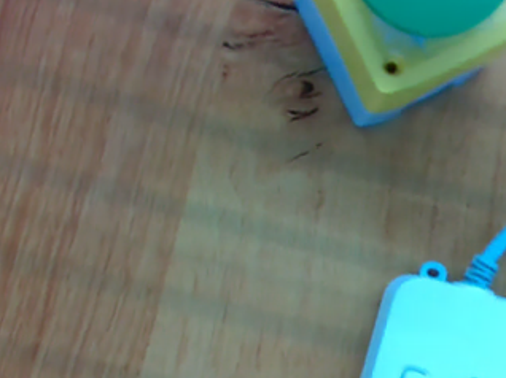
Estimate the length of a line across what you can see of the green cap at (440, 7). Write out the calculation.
Actual size ≈ 4.5 cm
Edges: (369, 7), (498, 7)
Size in pixels = 498 - 369 = 129 px
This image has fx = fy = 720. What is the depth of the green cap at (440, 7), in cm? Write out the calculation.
Depth = focal length · actual size / size in pixels = 720 · 4.5 / 129 = 25.1 cm
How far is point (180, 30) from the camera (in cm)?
32.5
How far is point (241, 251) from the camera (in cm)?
32.6
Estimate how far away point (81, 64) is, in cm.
32.1
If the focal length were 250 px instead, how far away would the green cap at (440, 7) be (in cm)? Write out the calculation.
Depth = focal length · actual size / size in pixels = 250 · 4.5 / 129 = 8.7 cm
